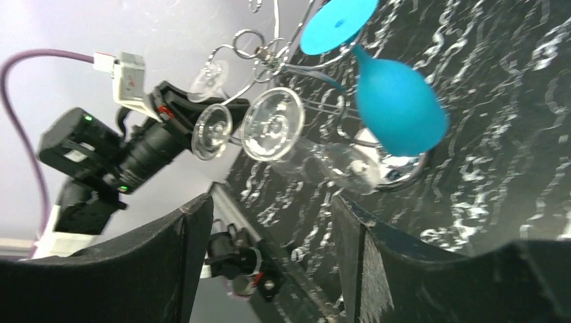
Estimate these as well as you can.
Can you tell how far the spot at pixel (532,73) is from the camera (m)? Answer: 0.430 m
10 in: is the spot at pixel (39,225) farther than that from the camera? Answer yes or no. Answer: yes
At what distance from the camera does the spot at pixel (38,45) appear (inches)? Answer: 21.9 in
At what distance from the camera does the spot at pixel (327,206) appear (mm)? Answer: 604 mm
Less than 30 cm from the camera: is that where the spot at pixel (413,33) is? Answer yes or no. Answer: no
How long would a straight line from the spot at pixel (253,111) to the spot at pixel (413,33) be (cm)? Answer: 47.0 cm
